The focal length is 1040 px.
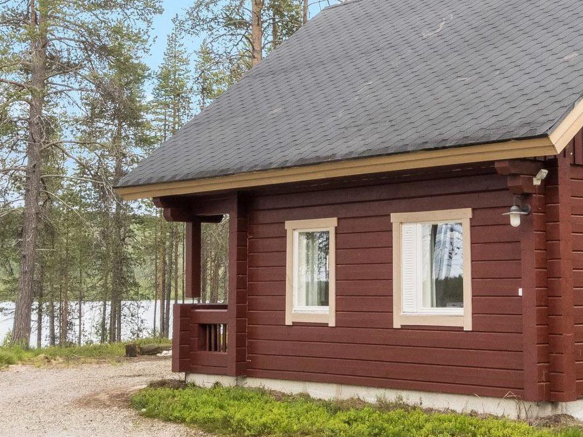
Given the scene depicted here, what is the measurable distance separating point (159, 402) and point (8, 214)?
13.5m

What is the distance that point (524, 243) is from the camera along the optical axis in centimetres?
1043

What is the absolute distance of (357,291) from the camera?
12.7m

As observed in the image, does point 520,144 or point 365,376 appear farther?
point 365,376

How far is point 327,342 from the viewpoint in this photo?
517 inches

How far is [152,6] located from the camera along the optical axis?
2614 centimetres

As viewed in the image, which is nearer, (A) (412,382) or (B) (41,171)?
(A) (412,382)

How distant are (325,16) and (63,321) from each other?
22.5 meters

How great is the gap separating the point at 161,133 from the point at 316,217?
1100 inches

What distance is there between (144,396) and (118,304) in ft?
73.9

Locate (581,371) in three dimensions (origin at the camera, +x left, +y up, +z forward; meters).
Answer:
(-2.96, -1.56, 10.61)

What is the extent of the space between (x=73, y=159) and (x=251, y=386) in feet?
40.1

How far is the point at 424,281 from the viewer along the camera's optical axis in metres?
11.9

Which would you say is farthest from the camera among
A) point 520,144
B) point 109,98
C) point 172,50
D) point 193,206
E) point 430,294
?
point 172,50

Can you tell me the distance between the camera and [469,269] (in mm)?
11231

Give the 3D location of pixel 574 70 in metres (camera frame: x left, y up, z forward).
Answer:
(-2.91, 1.52, 10.47)

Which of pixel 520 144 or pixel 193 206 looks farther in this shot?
pixel 193 206

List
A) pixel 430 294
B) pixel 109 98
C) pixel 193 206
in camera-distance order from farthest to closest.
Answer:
pixel 109 98 > pixel 193 206 > pixel 430 294

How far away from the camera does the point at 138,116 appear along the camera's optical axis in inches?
997

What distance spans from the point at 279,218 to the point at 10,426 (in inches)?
165

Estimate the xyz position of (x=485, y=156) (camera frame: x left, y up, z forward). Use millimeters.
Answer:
(-1893, 600, 10038)

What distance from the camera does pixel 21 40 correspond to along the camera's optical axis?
24.6 meters

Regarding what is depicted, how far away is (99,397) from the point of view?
1518 centimetres
